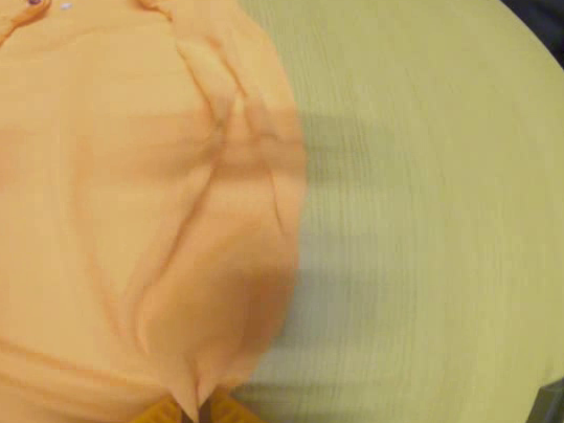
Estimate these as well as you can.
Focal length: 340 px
* **camera depth of the surface at x=253, y=352:** 132 millimetres
* **the surface at x=130, y=386 distance from lens:** 115 millimetres
* **measured depth of the surface at x=156, y=147:** 149 millimetres
